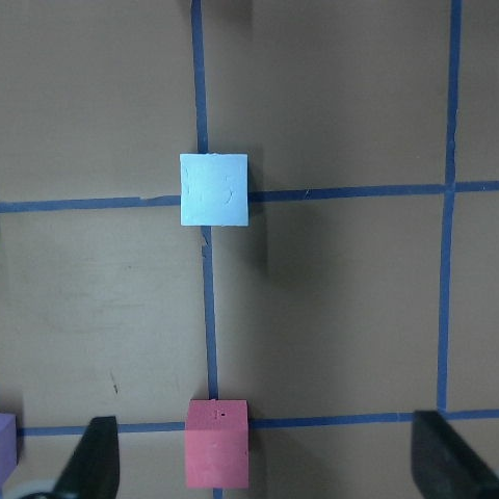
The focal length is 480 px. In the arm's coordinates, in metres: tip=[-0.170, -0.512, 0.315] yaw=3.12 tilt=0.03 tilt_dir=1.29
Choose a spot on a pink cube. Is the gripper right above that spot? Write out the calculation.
Pink cube: pixel (217, 423)
Where the gripper would land: (239, 263)
Error right in the image: about -0.024 m
Error up in the image: about -0.156 m
Image right, in the arm's axes = (cos(yaw), sin(yaw)) = (cos(3.12), sin(3.12)) = (-1.000, 0.022)
Image up, in the arm's axes = (-sin(yaw), cos(yaw)) = (-0.022, -1.000)
Move = error right * image right + error up * image up = -0.024 * (-1.000, 0.022) + (-0.156) * (-0.022, -1.000) = (0.027, 0.155) m
Goal = tip + move = (-0.170, -0.512) + (0.027, 0.155) = (-0.143, -0.357) m
Distance to move = sqrt(0.027^2 + 0.155^2) = 0.157 m
Lined up (within 0.02 m)? 0.157 >= 0.02, so no
